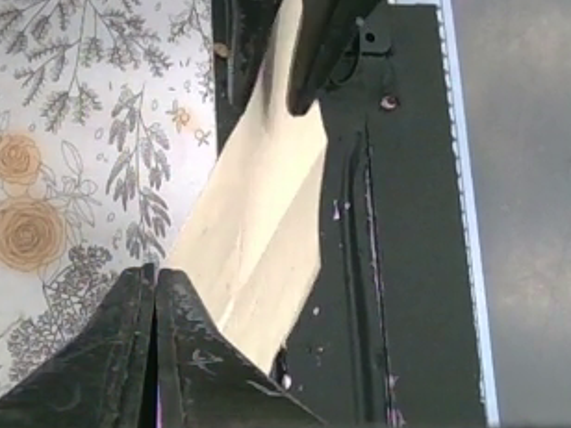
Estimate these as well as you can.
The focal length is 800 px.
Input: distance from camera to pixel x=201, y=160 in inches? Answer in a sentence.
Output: From the viewpoint of this photo, pixel x=201, y=160 is 17.8 inches away.
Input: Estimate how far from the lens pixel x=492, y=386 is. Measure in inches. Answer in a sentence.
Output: The z-distance from the camera to pixel x=492, y=386 is 19.2 inches.
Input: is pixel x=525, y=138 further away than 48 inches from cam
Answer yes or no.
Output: no
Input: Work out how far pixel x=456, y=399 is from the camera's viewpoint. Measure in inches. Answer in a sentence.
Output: The photo places pixel x=456, y=399 at a depth of 18.8 inches.
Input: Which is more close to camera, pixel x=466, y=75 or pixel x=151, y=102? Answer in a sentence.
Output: Looking at pixel x=466, y=75 and pixel x=151, y=102, what sits nearer the lens is pixel x=151, y=102.
